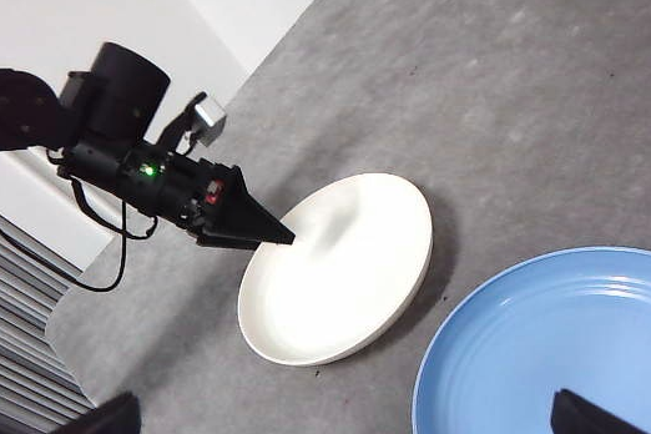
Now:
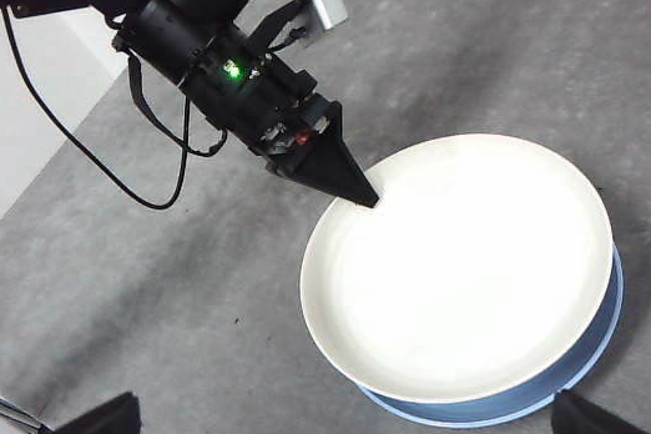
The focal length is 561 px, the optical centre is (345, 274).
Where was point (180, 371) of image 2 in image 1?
[256, 419]
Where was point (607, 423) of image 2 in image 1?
on the gripper
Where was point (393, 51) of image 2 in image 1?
[523, 73]
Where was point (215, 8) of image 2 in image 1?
moved
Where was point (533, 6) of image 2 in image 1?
out of view
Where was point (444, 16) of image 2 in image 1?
[589, 33]
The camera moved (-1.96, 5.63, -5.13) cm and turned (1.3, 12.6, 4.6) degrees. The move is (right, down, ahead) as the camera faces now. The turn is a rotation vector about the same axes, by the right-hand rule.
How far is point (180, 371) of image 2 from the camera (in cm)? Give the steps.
Same point in image 1: (256, 419)
Lens distortion: small
Corrected for the turn = (256, 419) rotated by (-1.3, -12.6, -4.6) degrees = (135, 454)
Shift in y = 454 - 371 = 83 px
Pixels from centre = 454 - 274 = 180 px
Depth = (focal length * move down - pixels from centre * move ahead) / shift = (561 * 5.63 - 180 * (-5.13)) / 83 = (3158.43 - (-923.4)) / 83 = 4081.83 / 83 = 49.2 cm
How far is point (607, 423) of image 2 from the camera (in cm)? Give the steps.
Same point in image 1: it moves with the camera, so can't triangulate
Depth: about 10.3 cm
